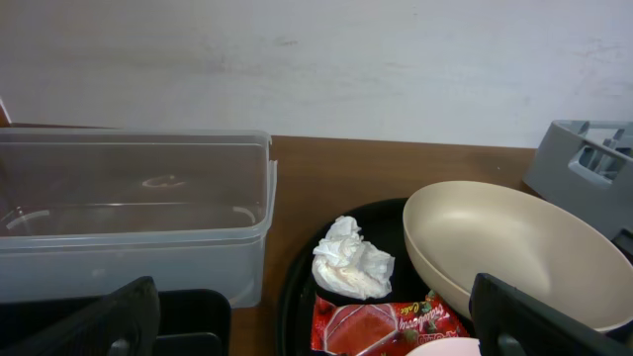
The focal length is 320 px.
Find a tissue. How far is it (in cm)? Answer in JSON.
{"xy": [352, 267], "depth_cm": 29.6}
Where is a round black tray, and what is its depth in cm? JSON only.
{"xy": [377, 216], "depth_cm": 40.8}
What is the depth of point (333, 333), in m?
0.23
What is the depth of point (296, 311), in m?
0.28
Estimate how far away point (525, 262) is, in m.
0.36
